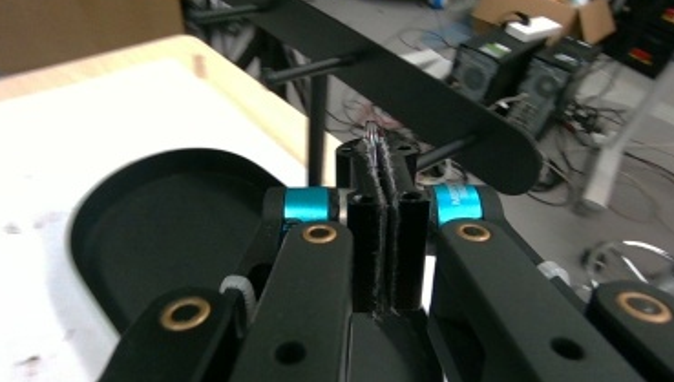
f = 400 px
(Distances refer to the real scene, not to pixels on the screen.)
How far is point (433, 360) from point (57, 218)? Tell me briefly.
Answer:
Estimated: 12.0 inches.
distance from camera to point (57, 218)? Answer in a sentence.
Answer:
That's 12.5 inches.
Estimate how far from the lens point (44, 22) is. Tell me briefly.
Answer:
Roughly 47.3 inches.
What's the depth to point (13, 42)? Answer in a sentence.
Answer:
The camera is 46.7 inches from point (13, 42).
